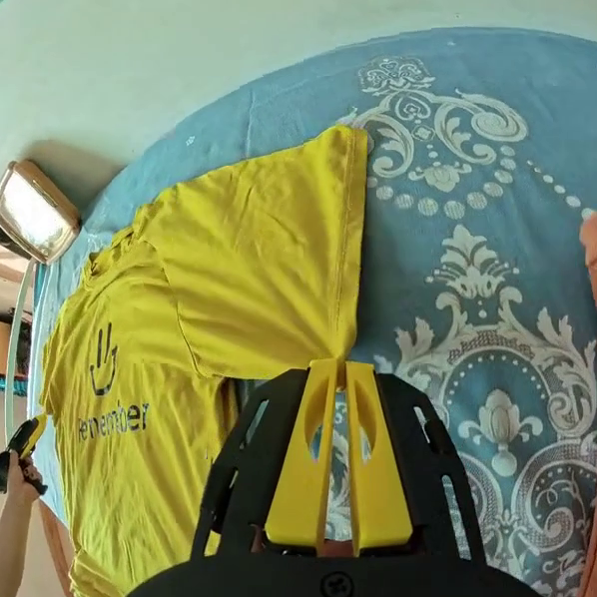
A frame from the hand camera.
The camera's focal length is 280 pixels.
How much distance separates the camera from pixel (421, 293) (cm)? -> It's about 25.1 cm away.
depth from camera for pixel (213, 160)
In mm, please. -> Its depth is about 527 mm.
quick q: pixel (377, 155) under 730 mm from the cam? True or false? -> true
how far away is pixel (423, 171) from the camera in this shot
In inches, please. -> It's roughly 11.9 in from the lens.
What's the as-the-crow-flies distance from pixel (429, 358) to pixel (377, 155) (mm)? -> They're about 270 mm apart.
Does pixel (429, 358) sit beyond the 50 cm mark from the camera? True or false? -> false
